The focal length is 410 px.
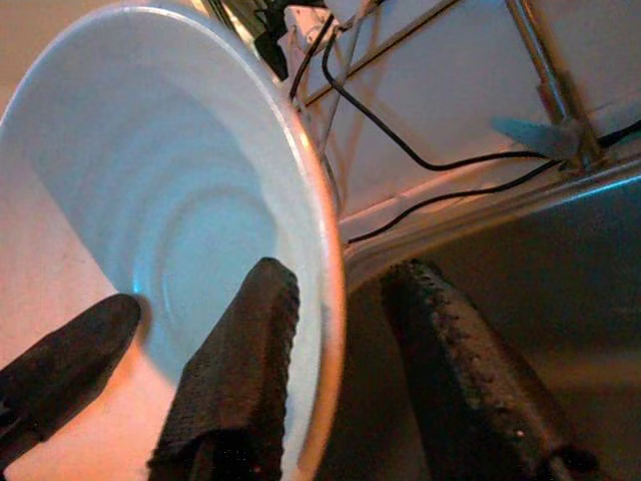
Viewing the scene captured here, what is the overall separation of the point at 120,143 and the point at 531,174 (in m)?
0.393

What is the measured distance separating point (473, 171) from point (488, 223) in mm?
89

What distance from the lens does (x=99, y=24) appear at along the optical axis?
0.366ft

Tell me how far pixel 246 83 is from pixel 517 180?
0.397 metres

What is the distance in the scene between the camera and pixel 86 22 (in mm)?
113

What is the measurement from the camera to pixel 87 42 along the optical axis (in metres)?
0.118

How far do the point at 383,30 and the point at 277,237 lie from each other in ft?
1.236

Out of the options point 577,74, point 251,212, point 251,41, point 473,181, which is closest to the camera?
point 251,212

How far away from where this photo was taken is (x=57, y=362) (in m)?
0.144

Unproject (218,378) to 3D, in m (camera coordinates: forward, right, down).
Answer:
(0.062, -0.016, 0.023)

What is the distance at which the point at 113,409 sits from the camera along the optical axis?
15.4cm

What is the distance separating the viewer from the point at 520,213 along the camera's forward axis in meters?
0.365

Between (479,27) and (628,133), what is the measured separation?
0.563 ft

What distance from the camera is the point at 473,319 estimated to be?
2.81 inches

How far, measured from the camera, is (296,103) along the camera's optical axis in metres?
0.495

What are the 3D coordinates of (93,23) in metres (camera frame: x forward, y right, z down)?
(0.112, -0.064, -0.059)

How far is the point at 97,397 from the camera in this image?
0.153m

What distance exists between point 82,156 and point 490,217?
349 mm

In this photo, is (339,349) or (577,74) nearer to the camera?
(339,349)

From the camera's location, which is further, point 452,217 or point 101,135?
point 452,217

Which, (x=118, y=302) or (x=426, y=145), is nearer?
(x=118, y=302)

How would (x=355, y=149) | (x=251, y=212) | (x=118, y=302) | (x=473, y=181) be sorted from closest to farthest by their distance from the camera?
(x=251, y=212) < (x=118, y=302) < (x=473, y=181) < (x=355, y=149)

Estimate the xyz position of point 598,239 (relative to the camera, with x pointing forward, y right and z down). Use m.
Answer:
(0.336, 0.237, 0.006)
